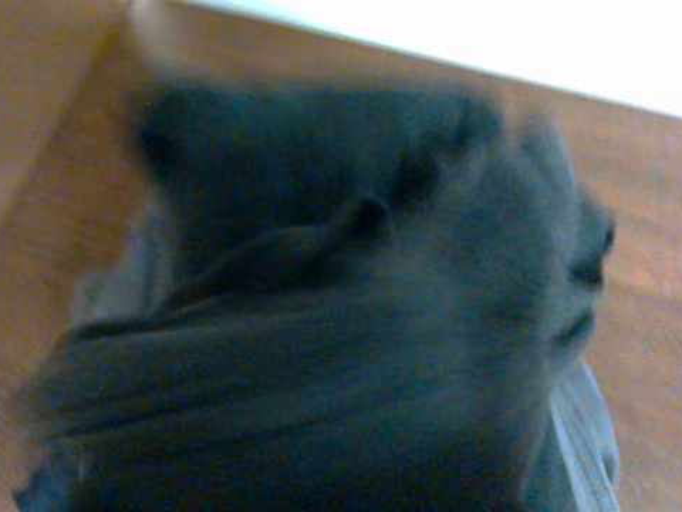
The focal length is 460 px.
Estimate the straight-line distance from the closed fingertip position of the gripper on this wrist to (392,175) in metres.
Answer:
0.273

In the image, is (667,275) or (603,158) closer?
(667,275)

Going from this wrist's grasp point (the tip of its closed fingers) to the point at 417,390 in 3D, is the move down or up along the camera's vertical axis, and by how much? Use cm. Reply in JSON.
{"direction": "down", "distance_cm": 3.8}

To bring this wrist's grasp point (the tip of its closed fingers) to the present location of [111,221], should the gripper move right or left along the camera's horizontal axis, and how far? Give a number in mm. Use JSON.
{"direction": "left", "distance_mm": 174}

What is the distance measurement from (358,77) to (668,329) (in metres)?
0.294

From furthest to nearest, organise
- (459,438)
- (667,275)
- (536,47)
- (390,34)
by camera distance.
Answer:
(390,34) > (536,47) > (667,275) > (459,438)

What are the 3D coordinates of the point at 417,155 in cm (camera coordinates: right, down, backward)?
(5.6, -7.5, -35.2)

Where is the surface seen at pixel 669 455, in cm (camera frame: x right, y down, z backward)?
(20.3, 12.4, -30.1)

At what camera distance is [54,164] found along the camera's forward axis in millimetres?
369

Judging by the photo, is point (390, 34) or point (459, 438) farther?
point (390, 34)

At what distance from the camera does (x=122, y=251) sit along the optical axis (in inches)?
13.53

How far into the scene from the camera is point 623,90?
0.372m

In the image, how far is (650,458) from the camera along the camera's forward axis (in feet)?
0.987

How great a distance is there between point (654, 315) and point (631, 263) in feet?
0.122

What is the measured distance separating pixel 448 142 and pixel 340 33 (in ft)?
0.472

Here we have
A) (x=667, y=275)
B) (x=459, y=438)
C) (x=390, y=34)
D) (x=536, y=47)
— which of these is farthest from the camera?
(x=390, y=34)

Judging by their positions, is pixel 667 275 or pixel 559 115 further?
pixel 559 115

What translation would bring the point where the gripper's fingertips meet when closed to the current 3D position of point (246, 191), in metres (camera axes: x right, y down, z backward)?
(-0.061, -0.081, -0.239)

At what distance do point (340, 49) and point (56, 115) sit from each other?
0.835 ft

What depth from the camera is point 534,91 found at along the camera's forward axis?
1.266 feet

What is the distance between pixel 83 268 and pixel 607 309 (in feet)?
1.254

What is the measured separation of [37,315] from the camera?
0.329 m

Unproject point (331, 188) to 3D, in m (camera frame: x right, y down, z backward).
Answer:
(-0.007, -0.050, -0.340)

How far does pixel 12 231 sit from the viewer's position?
1.151 ft

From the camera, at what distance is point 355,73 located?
15.48 inches

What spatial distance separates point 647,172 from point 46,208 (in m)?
0.470

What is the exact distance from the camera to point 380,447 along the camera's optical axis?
23.6 centimetres
